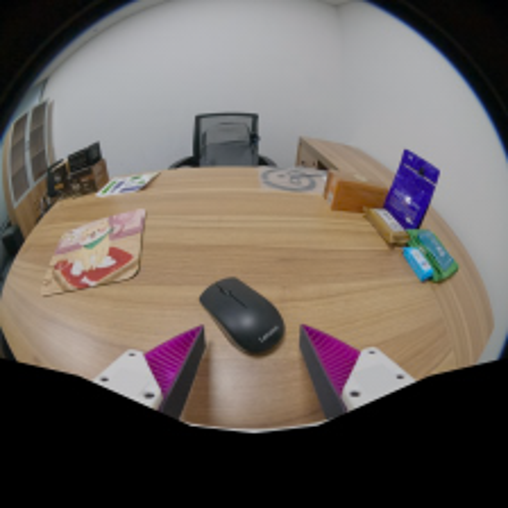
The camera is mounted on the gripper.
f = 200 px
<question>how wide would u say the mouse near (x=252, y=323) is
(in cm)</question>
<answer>5.9 cm</answer>
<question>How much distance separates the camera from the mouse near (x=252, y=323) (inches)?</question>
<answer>7.4 in</answer>
